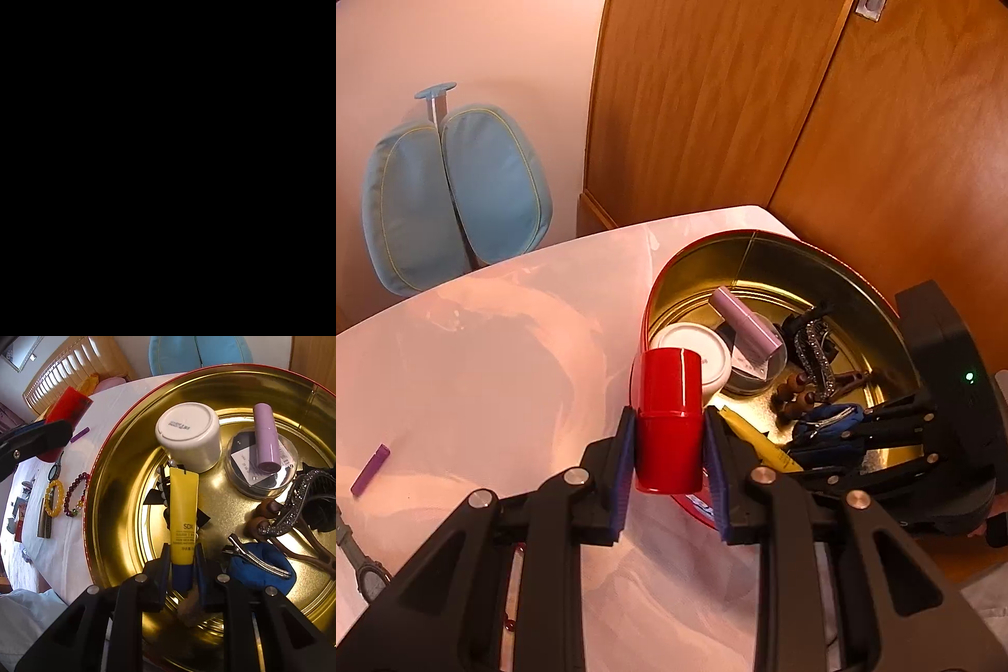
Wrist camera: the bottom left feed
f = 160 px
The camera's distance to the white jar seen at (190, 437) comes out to 0.125 meters.
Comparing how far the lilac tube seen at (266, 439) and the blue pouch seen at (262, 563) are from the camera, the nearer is the blue pouch.
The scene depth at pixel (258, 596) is 0.060 meters.
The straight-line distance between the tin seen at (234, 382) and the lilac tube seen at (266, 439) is 0.081 meters.
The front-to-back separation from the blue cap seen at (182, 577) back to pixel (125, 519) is 0.049 meters.
